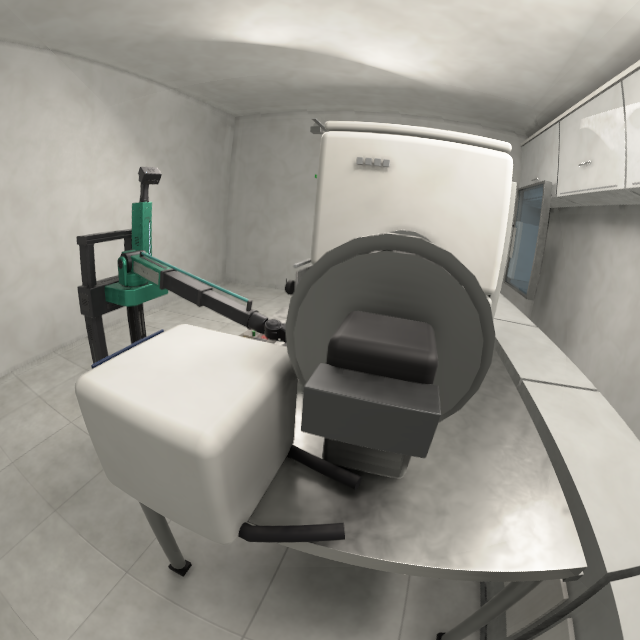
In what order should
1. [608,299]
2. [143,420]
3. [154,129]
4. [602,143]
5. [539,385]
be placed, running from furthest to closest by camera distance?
[154,129]
[608,299]
[602,143]
[539,385]
[143,420]

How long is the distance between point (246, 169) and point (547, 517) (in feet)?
19.922

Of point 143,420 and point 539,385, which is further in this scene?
point 539,385

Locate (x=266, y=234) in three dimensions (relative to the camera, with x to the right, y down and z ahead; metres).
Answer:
(-0.975, -1.558, 5.543)

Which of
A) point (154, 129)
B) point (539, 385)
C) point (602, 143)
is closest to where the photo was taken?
point (539, 385)

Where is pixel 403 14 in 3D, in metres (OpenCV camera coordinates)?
(0.680, -2.487, 1.635)

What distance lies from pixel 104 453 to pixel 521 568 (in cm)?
90.8

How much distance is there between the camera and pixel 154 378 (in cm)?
51.7

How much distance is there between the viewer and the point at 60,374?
226.5 cm

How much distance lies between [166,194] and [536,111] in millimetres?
5248

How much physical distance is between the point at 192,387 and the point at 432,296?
0.421 meters

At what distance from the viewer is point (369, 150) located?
1.105 metres

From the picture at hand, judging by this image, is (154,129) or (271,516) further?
(154,129)

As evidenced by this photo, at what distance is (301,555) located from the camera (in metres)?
1.196

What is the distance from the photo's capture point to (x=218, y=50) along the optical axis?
7.873 feet

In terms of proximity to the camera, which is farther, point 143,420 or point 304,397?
point 143,420

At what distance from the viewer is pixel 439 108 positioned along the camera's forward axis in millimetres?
3673

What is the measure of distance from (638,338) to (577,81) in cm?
253.5

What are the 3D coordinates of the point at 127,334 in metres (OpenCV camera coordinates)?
(-2.310, 0.174, 3.294)

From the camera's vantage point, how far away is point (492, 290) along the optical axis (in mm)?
1134

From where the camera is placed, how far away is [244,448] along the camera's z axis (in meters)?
0.483

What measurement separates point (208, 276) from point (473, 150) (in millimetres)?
5205

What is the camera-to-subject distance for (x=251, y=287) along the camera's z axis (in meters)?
5.772
